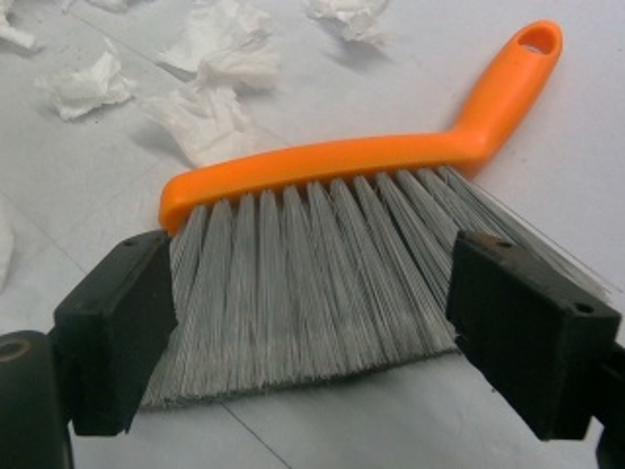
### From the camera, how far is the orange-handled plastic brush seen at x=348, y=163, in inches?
5.9 in

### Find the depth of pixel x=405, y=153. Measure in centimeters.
15.4 cm

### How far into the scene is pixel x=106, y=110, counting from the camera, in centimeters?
17.9 cm

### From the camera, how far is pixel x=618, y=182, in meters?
0.181 m

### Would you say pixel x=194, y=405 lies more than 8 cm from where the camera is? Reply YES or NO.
YES

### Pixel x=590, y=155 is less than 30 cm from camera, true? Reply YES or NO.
YES

